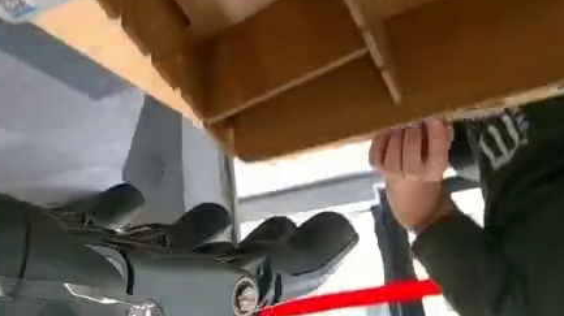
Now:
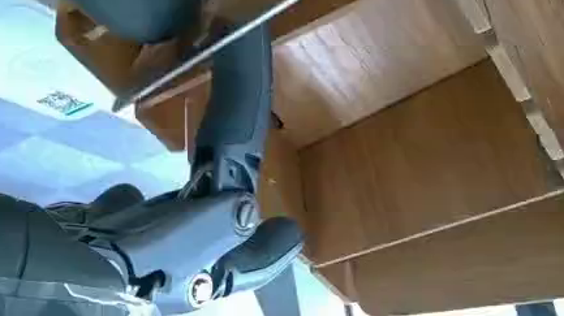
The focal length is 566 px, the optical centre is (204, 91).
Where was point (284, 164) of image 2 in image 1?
[188, 53]
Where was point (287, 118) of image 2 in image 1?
[193, 18]
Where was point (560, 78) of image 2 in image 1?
out of view
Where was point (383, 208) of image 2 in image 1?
[256, 75]
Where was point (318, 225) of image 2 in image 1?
[211, 97]
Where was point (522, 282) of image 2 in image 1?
[344, 126]
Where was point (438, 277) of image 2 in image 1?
[292, 130]
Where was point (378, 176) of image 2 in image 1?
[254, 55]
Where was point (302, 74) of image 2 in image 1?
out of view
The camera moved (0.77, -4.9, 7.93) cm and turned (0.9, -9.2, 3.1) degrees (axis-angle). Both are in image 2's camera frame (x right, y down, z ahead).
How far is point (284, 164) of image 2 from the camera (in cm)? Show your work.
In image 1: (188, 53)
Lens distortion: small
Without the rotation = (188, 53) rotated by (-0.9, 9.2, -3.1) degrees = (277, 60)
Shift in y = 60 - 164 = -104 px
Pixels from centre = 60 - 91 = -31 px
Depth = (focal length * move down - pixels from centre * move ahead) / shift = (566 * (-4.9) - (-31) * 7.93) / (-104) = (-2773.4 - (-245.83)) / (-104) = -2527.57 / (-104) = 24.3 cm
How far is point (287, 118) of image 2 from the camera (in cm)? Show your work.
In image 1: (193, 18)
Lens distortion: small
Without the rotation = (193, 18) rotated by (-0.9, 9.2, -3.1) degrees = (281, 25)
Shift in y = 25 - 118 = -93 px
Pixels from centre = 25 - 91 = -66 px
Depth = (focal length * move down - pixels from centre * move ahead) / shift = (566 * (-4.9) - (-66) * 7.93) / (-93) = (-2773.4 - (-523.38)) / (-93) = -2250.02 / (-93) = 24.2 cm
